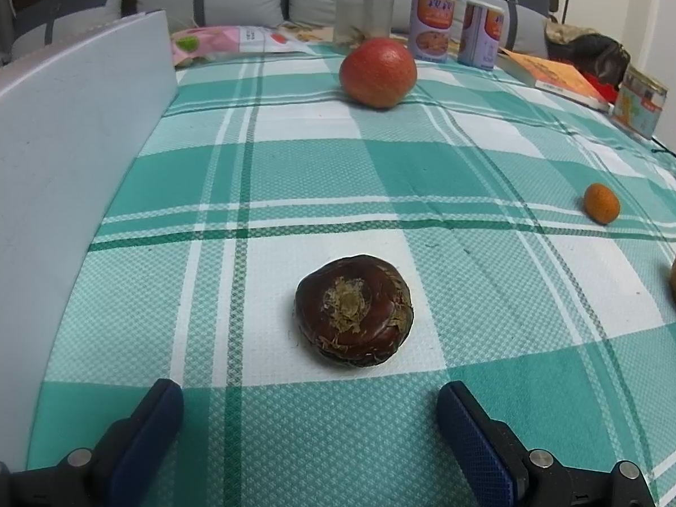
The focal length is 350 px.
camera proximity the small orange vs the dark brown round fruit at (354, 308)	the dark brown round fruit
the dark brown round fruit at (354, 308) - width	39 mm
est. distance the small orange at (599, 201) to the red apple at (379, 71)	197 mm
